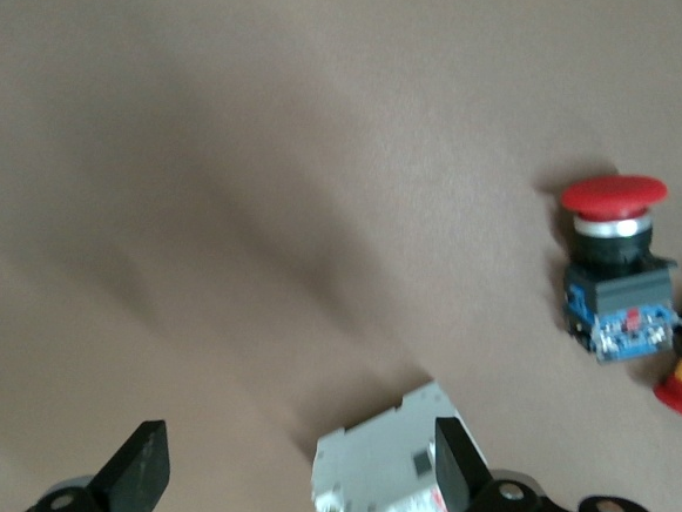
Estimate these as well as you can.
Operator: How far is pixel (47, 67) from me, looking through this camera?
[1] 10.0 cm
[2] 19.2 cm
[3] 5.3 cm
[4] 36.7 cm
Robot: 2
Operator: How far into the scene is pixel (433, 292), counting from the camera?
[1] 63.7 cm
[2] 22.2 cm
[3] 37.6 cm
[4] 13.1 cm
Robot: 2
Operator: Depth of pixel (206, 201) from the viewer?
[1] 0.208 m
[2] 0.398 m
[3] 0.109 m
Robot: 1
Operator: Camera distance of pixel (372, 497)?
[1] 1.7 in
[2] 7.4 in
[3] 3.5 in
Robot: 2
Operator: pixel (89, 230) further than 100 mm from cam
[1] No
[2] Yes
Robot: 2
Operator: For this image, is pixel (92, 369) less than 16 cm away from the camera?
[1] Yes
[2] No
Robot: 2
